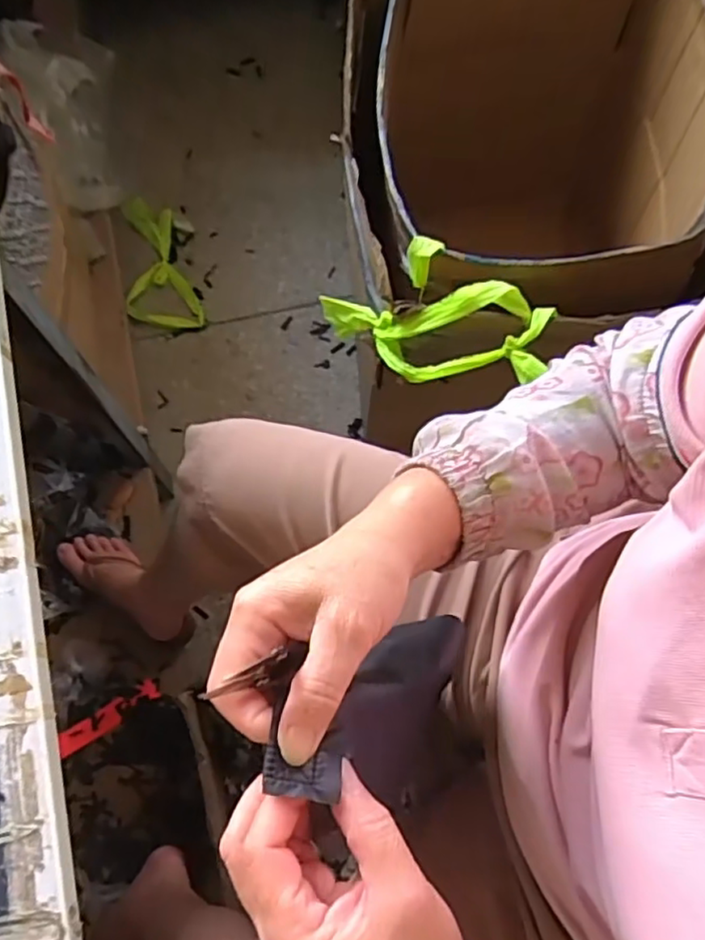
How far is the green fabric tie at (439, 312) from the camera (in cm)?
78.4
